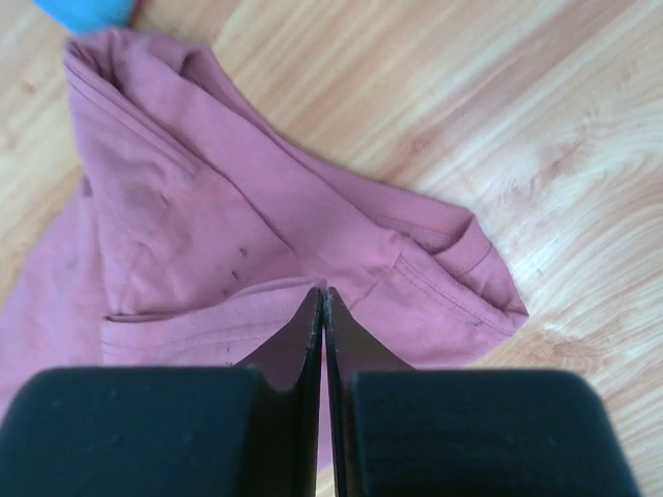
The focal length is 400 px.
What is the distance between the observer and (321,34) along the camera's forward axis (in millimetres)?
211

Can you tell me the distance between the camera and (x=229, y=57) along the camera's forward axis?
22.2 centimetres

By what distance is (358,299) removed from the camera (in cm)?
23.6

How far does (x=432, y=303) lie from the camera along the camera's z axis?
0.752ft

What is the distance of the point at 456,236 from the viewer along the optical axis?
22.3 cm

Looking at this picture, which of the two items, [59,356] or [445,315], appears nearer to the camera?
[445,315]

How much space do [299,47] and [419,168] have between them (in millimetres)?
91

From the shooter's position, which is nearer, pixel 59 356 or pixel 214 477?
pixel 214 477

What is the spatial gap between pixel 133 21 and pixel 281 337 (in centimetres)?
22.0

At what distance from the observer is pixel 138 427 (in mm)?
32

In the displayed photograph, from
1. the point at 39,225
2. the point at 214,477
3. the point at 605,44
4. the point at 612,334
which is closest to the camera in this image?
the point at 214,477

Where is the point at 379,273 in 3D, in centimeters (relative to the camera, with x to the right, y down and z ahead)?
(3.0, 1.6, 23.1)

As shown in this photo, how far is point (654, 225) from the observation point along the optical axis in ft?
0.67

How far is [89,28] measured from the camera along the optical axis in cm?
20.7

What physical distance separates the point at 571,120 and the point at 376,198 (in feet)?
0.34

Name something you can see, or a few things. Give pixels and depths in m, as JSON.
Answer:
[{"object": "shirt", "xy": [208, 207], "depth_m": 0.236}]

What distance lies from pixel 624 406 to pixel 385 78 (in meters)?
0.23

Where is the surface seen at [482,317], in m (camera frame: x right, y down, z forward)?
(0.086, 0.039, 0.222)
